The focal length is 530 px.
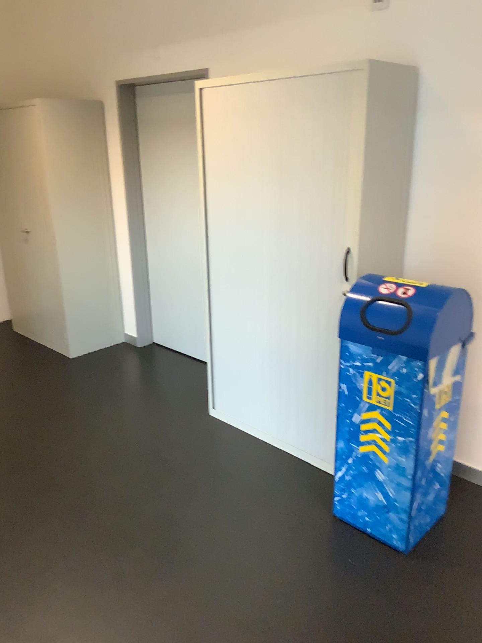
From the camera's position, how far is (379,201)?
2314mm

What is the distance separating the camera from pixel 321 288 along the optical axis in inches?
98.7

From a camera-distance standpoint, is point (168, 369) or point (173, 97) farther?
point (168, 369)

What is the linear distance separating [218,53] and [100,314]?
2.19m

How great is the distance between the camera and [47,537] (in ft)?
7.45

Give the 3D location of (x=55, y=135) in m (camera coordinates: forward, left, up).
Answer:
(3.77, 1.30, 1.26)

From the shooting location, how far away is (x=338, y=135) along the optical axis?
2.25 m

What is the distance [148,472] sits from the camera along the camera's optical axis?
8.93 ft

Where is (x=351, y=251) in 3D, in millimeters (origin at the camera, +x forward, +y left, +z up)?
(2307, -482, 273)

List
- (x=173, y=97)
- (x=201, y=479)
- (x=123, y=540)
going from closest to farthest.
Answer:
(x=123, y=540)
(x=201, y=479)
(x=173, y=97)

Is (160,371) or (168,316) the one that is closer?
(160,371)

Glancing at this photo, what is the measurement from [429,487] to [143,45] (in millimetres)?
3223

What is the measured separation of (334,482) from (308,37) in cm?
217

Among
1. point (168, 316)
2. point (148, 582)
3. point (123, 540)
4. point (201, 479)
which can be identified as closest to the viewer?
point (148, 582)

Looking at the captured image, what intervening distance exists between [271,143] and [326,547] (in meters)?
1.80

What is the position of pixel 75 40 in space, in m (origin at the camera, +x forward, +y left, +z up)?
(4.04, 1.25, 2.07)

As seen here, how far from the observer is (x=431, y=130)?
7.87 ft

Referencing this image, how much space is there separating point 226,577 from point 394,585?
64 centimetres

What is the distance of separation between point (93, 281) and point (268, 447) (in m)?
2.08

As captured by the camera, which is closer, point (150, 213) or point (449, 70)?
point (449, 70)

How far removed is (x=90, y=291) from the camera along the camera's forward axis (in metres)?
4.22

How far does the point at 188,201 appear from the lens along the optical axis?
12.5 feet

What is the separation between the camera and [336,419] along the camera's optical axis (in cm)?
237
